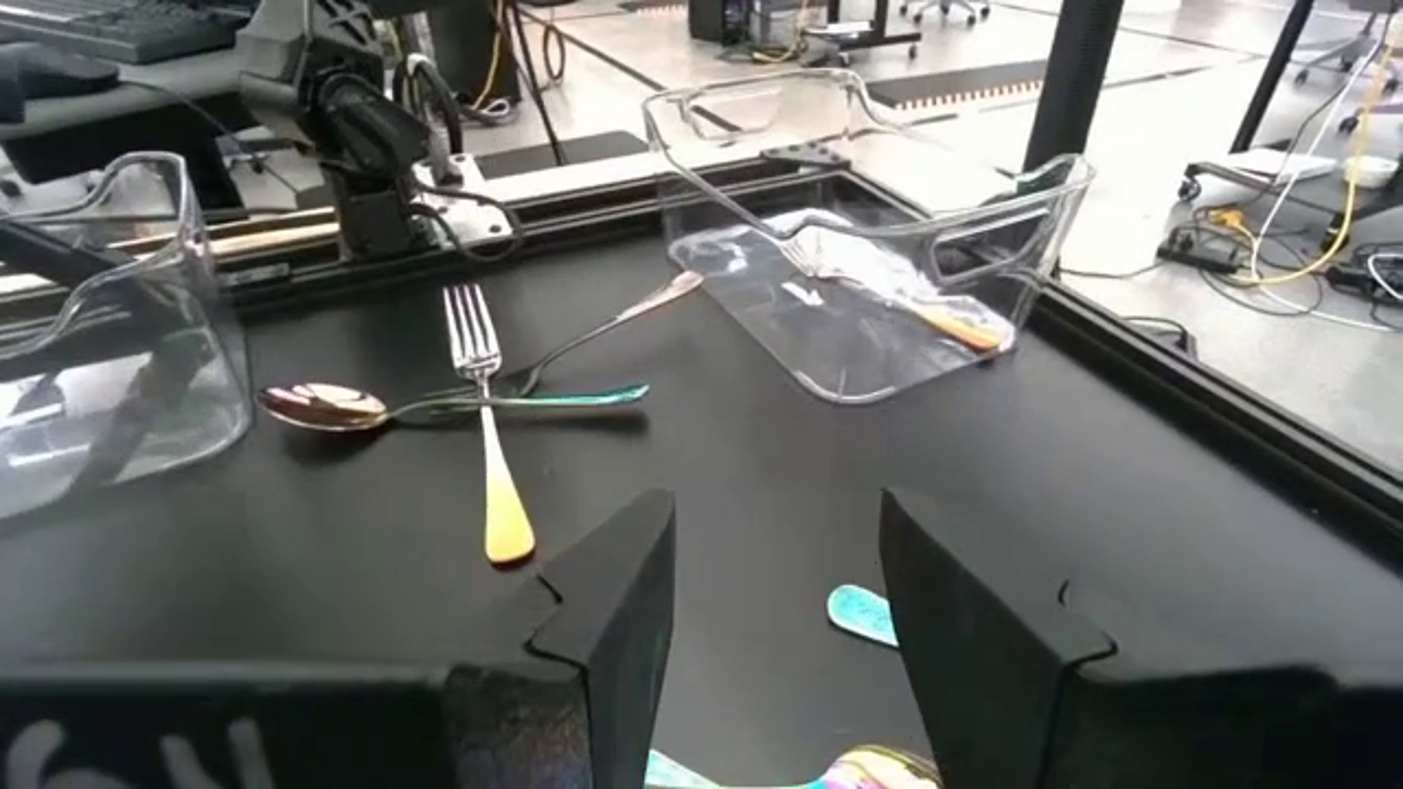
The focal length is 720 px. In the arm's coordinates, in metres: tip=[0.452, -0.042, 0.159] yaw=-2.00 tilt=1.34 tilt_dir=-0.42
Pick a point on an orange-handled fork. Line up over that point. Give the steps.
Orange-handled fork: at (487, 417)
Going straight down, the gripper lands: below the image
Error right in the image: about -0.137 m
Error up in the image: about 0.229 m
Image right, in the arm's axes = (cos(yaw), sin(yaw)) = (cos(-2.00), sin(-2.00)) = (-0.416, -0.909)
Image up, in the arm's axes = (-sin(yaw), cos(yaw)) = (0.909, -0.416)
Move = error right * image right + error up * image up = -0.137 * (-0.416, -0.909) + 0.229 * (0.909, -0.416) = (0.265, 0.029) m
New position = tip + move = (0.452, -0.042) + (0.265, 0.029) = (0.717, -0.013) m
Length of the move = sqrt(0.265^2 + 0.029^2) = 0.267 m
Lined up to begin with (within 0.02 m)? 0.267 >= 0.02, so no
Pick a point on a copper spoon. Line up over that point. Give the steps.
Copper spoon: at (325, 406)
Going straight down, the gripper lands: below the image
Error right in the image: about -0.216 m
Error up in the image: about 0.219 m
Image right, in the arm's axes = (cos(yaw), sin(yaw)) = (cos(-2.00), sin(-2.00)) = (-0.416, -0.909)
Image up, in the arm's axes = (-sin(yaw), cos(yaw)) = (0.909, -0.416)
Move = error right * image right + error up * image up = -0.216 * (-0.416, -0.909) + 0.219 * (0.909, -0.416) = (0.289, 0.105) m
New position = tip + move = (0.452, -0.042) + (0.289, 0.105) = (0.741, 0.063) m
Length of the move = sqrt(0.289^2 + 0.105^2) = 0.307 m
Lined up to begin with (within 0.02 m)? 0.307 >= 0.02, so no
